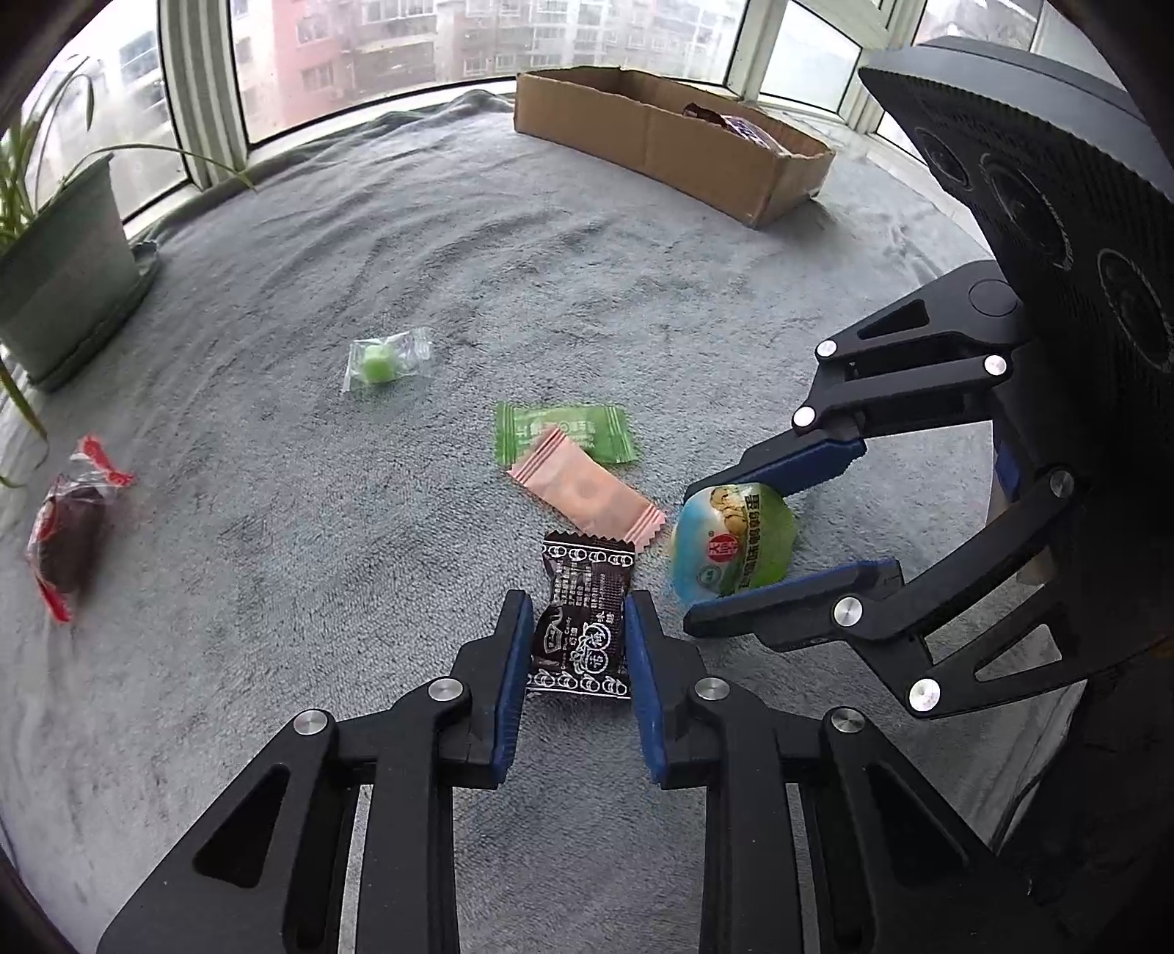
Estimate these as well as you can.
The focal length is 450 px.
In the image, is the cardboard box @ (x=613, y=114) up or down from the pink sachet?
Up.

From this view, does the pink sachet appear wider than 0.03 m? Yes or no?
No.

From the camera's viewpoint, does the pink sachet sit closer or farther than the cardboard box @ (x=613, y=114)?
Closer.

